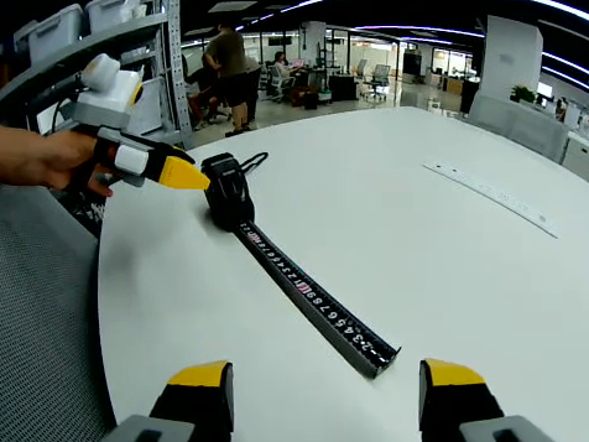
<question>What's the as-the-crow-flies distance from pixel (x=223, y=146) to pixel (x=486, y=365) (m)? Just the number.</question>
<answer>0.652</answer>
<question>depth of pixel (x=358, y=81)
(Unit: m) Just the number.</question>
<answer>5.186</answer>
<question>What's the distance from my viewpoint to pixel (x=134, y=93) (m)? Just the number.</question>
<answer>0.227</answer>
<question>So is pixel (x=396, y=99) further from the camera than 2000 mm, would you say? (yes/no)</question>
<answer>yes</answer>
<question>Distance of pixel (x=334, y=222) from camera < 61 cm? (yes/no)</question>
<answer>yes</answer>
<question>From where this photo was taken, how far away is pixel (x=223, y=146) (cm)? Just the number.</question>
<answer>61.7</answer>
